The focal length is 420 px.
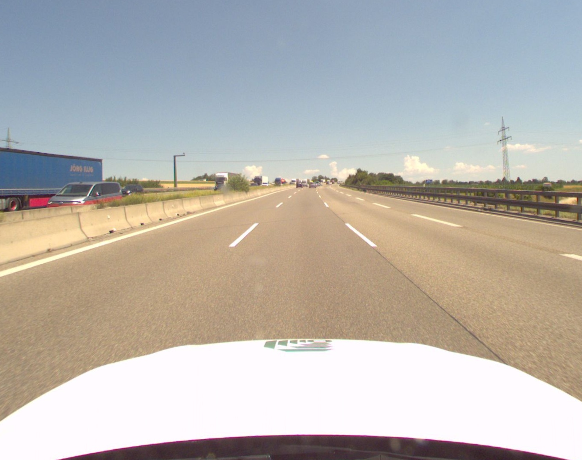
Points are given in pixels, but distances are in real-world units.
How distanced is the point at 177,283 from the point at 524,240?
894cm

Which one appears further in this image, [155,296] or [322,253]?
[322,253]

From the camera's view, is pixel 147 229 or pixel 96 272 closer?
pixel 96 272

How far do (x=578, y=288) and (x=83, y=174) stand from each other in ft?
116

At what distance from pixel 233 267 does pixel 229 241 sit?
380 centimetres

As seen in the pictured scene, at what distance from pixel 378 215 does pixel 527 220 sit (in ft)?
20.5

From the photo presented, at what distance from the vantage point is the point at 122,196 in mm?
24233

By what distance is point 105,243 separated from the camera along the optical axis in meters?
11.2

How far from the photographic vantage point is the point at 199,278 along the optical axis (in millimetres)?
6987

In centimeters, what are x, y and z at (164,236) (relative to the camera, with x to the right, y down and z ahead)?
(-377, 16, 1260)

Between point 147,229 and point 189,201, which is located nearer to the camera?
point 147,229

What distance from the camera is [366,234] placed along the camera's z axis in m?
12.7

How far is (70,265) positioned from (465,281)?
7.10 meters

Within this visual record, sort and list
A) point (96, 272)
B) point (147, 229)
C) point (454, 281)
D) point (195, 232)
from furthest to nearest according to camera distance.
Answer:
point (147, 229) > point (195, 232) > point (96, 272) > point (454, 281)

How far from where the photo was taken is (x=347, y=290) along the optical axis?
6.13 m

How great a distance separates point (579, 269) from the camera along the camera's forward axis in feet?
24.1

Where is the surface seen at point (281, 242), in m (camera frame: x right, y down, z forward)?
(-0.24, 0.30, 10.98)

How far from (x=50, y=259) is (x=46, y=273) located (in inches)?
70.1

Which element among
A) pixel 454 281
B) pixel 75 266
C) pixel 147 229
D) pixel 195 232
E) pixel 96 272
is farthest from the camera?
pixel 147 229

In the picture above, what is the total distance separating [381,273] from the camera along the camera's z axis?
7266 millimetres

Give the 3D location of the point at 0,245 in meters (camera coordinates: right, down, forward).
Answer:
(-5.84, 0.28, 8.50)

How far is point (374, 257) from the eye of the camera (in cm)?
874

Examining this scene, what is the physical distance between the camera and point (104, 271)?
299 inches
